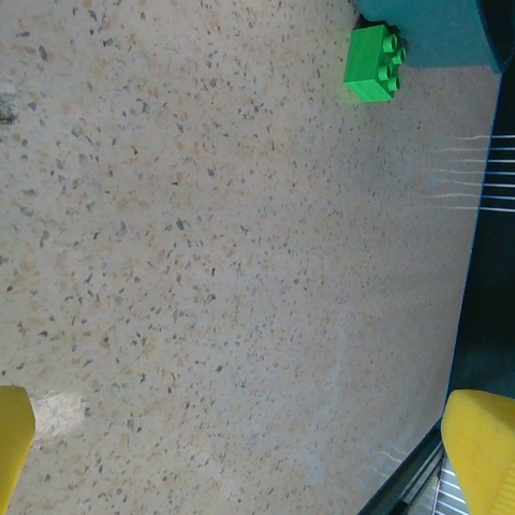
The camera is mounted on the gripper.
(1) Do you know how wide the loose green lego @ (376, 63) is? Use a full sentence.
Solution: From the image, the width of the loose green lego @ (376, 63) is estimated at 0.03 m.
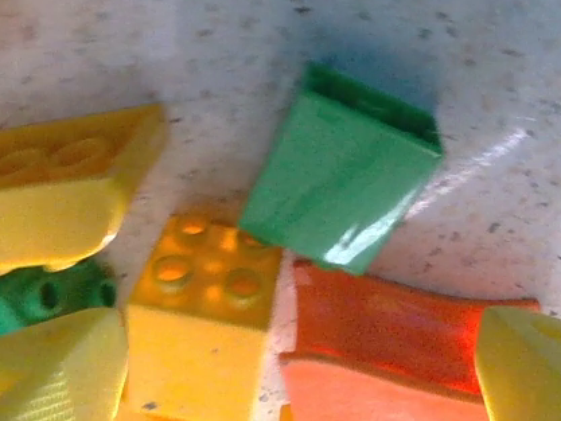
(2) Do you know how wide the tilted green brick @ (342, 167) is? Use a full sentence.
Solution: From the image, the width of the tilted green brick @ (342, 167) is estimated at 0.03 m.
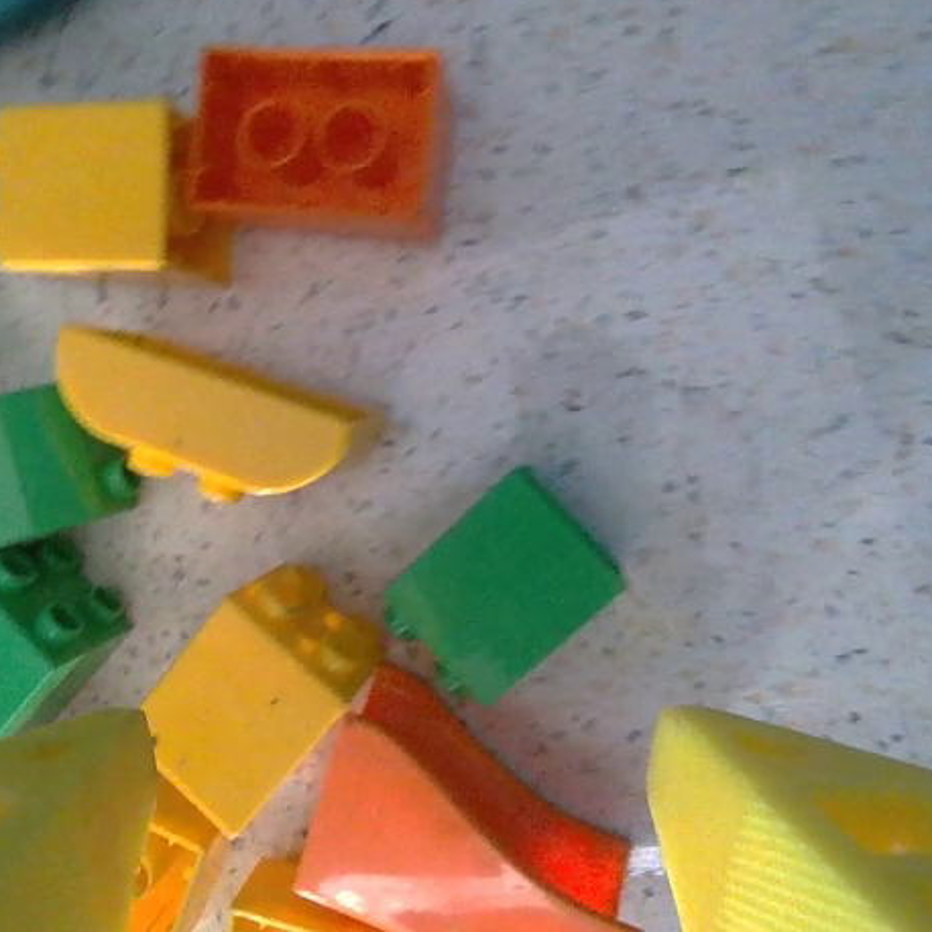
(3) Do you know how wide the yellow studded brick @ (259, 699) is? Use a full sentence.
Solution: From the image, the width of the yellow studded brick @ (259, 699) is estimated at 0.03 m.
